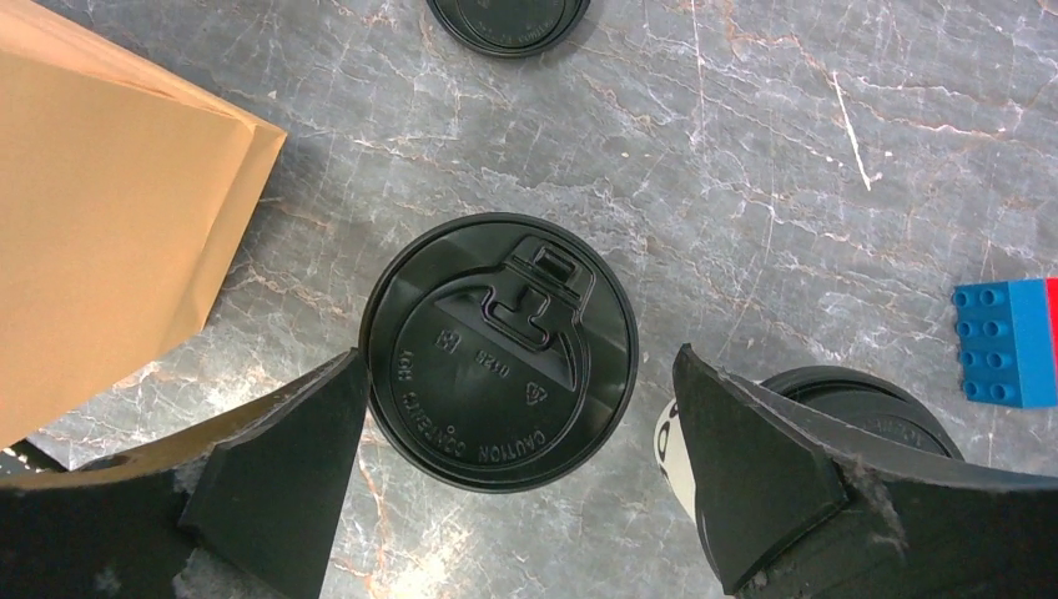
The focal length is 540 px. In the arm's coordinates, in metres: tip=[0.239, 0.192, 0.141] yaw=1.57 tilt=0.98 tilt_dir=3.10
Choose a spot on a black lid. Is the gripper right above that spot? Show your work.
Black lid: pixel (500, 342)
Where the gripper would land: (518, 361)
Error right in the image: about -0.005 m
Error up in the image: about 0.005 m
Image right, in the arm's axes = (cos(yaw), sin(yaw)) = (cos(1.57), sin(1.57)) = (0.001, 1.000)
Image up, in the arm's axes = (-sin(yaw), cos(yaw)) = (-1.000, 0.001)
Move = error right * image right + error up * image up = -0.005 * (0.001, 1.000) + 0.005 * (-1.000, 0.001) = (-0.005, -0.005) m
Target = tip + move = (0.239, 0.192) + (-0.005, -0.005) = (0.234, 0.187) m
Distance to move = sqrt((-0.005)^2 + (-0.005)^2) = 0.007 m
Lined up (within 0.02 m)? 0.007 < 0.02, so yes
